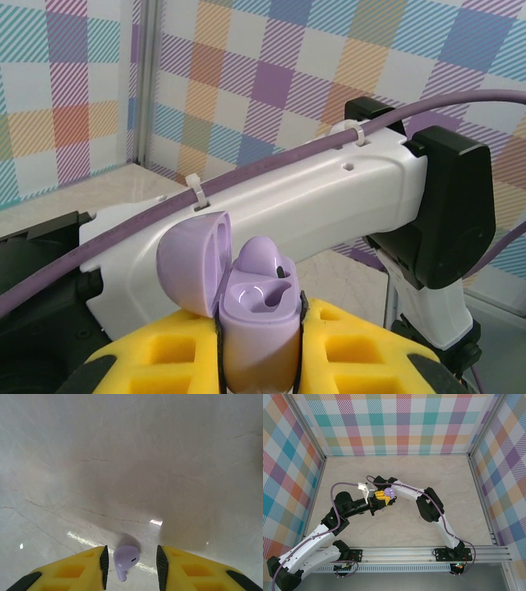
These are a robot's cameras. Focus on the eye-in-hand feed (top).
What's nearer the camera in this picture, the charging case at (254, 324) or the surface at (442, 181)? The charging case at (254, 324)
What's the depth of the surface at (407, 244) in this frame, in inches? Roughly 8.5 inches
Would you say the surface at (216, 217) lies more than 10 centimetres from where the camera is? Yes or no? No
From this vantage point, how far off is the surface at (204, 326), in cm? Roughly 7.0 centimetres
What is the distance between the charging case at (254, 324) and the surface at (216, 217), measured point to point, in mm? Roughly 30 millimetres
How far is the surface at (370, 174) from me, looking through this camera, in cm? Roughly 16.4 centimetres
